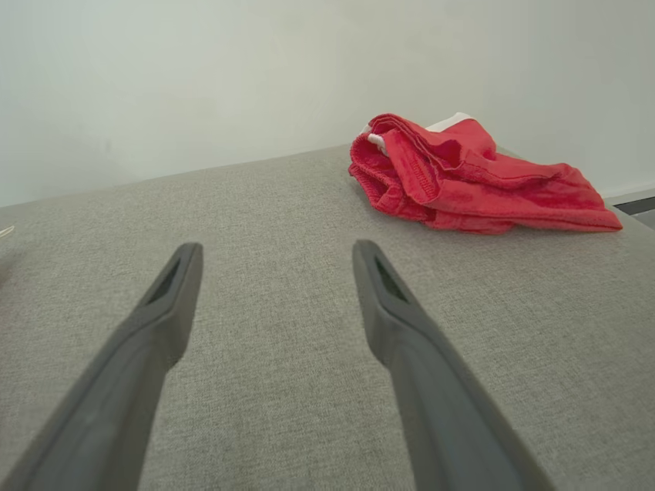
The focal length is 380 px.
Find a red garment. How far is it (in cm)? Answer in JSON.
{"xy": [446, 184], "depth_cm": 23.9}
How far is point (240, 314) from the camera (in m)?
0.224
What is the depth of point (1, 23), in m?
0.452
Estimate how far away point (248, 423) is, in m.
0.172
